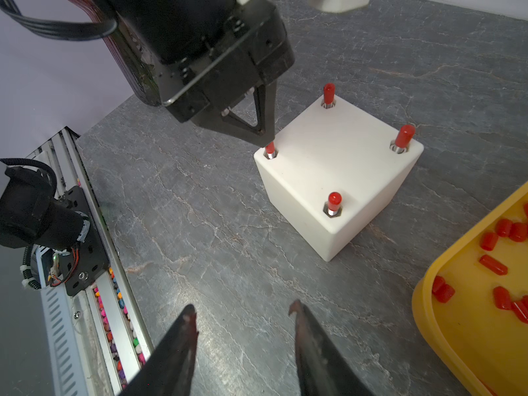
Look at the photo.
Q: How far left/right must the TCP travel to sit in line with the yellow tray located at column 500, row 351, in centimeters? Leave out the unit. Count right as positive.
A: 22.8
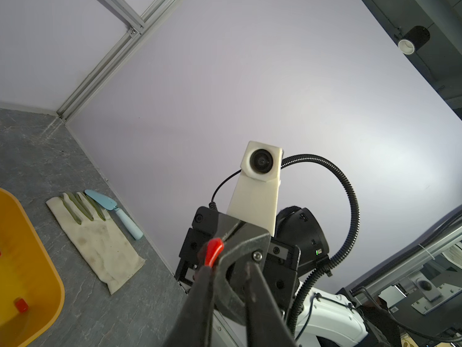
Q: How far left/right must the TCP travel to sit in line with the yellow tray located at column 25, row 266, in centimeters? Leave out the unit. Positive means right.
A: -33.3
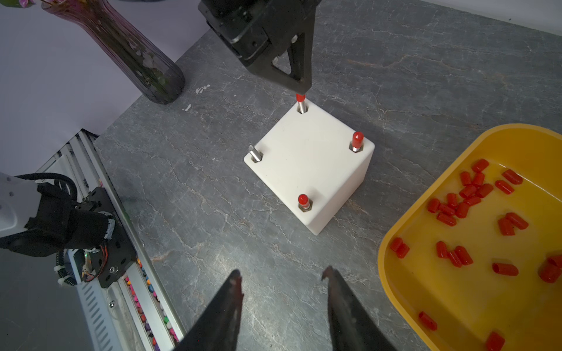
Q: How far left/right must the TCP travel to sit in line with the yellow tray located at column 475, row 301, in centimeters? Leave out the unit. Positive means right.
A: 21.8
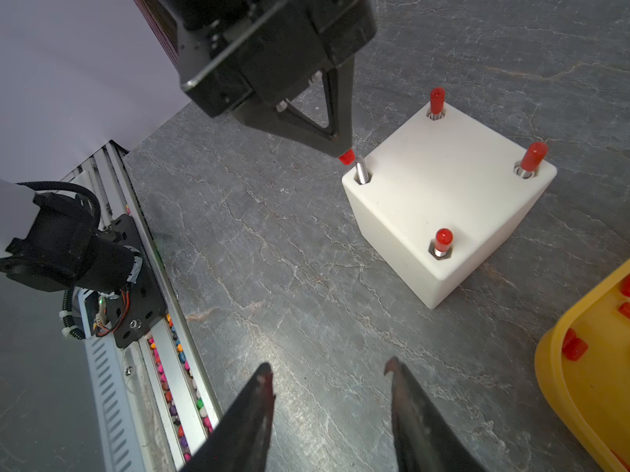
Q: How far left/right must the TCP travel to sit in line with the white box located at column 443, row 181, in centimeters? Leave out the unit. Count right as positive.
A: 8.2
